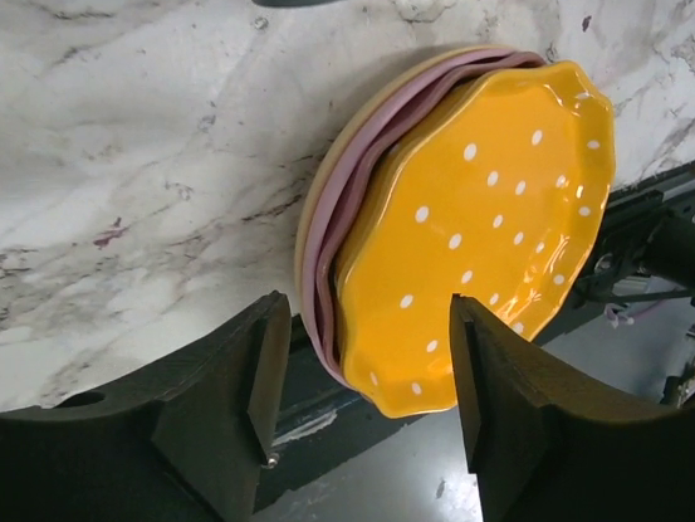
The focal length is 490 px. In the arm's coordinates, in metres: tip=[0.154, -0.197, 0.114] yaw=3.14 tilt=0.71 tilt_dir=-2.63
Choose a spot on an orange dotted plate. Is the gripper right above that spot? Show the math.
Orange dotted plate: pixel (483, 206)
Where the gripper would land: (238, 190)
Gap right in the picture ≈ 0.104 m
Gap up in the picture ≈ -0.020 m
Picture right, in the arm's axes = (cos(yaw), sin(yaw)) = (cos(3.14), sin(3.14)) = (-1.000, 0.002)
Picture up, in the arm's axes = (-sin(yaw), cos(yaw)) = (-0.002, -1.000)
Move = gap right × picture right + gap up × picture up = 0.104 × (-1.000, 0.002) + (-0.020) × (-0.002, -1.000) = (-0.104, 0.020) m
Goal = tip + move = (0.154, -0.197) + (-0.104, 0.020) = (0.050, -0.177) m
Distance to move = √((-0.104)² + 0.020²) = 0.106 m
Lined up (within 0.02 m)? 0.106 ≥ 0.02, so no
